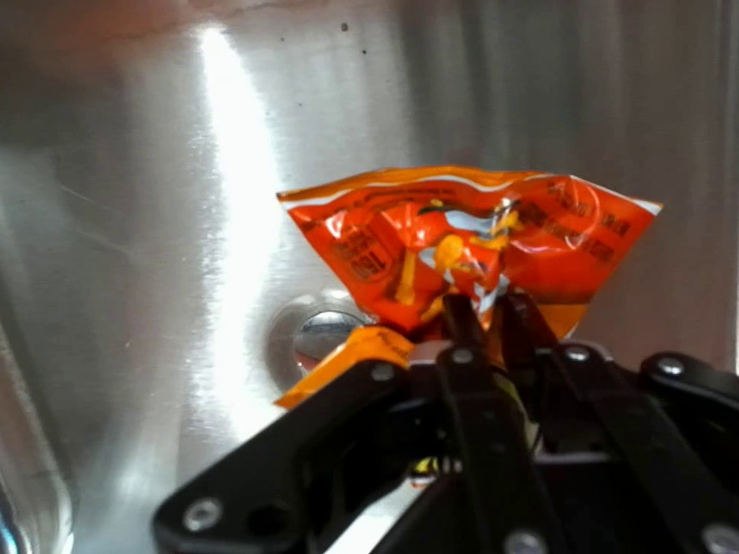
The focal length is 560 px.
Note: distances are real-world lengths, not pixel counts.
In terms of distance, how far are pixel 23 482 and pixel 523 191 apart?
0.970 ft

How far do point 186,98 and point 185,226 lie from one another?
0.055m

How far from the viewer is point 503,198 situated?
0.499ft

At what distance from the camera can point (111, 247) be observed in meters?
0.263

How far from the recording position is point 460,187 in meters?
0.154

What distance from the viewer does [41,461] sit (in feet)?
0.997

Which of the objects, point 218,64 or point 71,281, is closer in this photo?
point 218,64

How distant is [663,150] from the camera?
0.193 m

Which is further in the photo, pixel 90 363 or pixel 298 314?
pixel 90 363

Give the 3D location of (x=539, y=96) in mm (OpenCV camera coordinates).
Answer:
(61, -65, 200)

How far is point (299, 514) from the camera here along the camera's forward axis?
83mm

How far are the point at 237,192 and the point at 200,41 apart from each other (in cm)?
6.1

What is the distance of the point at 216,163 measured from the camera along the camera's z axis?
23.9 cm

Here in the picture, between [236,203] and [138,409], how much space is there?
12.7 centimetres

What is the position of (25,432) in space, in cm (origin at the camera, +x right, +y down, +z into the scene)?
(-17.8, 8.1, 29.7)

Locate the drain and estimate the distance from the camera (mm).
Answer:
[318, 335], 260 mm

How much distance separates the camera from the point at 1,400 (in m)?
0.288
